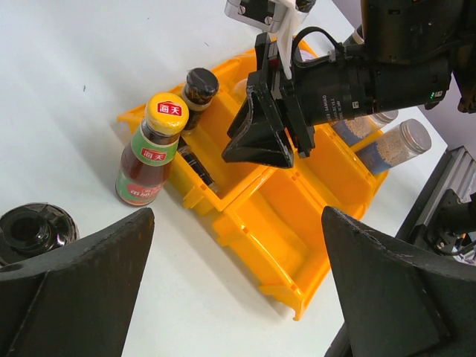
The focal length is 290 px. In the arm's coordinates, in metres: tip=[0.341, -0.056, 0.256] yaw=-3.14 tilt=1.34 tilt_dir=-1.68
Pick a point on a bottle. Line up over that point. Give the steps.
Bottle: pixel (147, 156)
Where the gripper would land: (157, 273)
Error right in the image ≈ -0.040 m
Error up in the image ≈ 0.084 m
Image right, in the arm's axes = (cos(yaw), sin(yaw)) = (cos(-3.14), sin(-3.14)) = (-1.000, -0.002)
Image up, in the arm's axes = (-sin(yaw), cos(yaw)) = (0.002, -1.000)
Move = error right × image right + error up × image up = -0.040 × (-1.000, -0.002) + 0.084 × (0.002, -1.000) = (0.040, -0.084) m
Target = tip + move = (0.341, -0.056) + (0.040, -0.084) = (0.381, -0.140) m
Length of the move = √(0.040² + (-0.084)²) = 0.093 m
Already lined up (within 0.02 m)? 0.093 ≥ 0.02, so no
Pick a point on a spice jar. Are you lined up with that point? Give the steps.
Spice jar: pixel (407, 140)
Where the gripper would land: (157, 273)
Error right in the image ≈ 0.345 m
Error up in the image ≈ 0.202 m
Image right, in the arm's axes = (cos(yaw), sin(yaw)) = (cos(-3.14), sin(-3.14)) = (-1.000, -0.002)
Image up, in the arm's axes = (-sin(yaw), cos(yaw)) = (0.002, -1.000)
Move = error right × image right + error up × image up = 0.345 × (-1.000, -0.002) + 0.202 × (0.002, -1.000) = (-0.345, -0.203) m
Target = tip + move = (0.341, -0.056) + (-0.345, -0.203) = (-0.004, -0.259) m
Length of the move = √((-0.345)² + (-0.203)²) = 0.400 m
Lined up (within 0.02 m)? 0.400 ≥ 0.02, so no
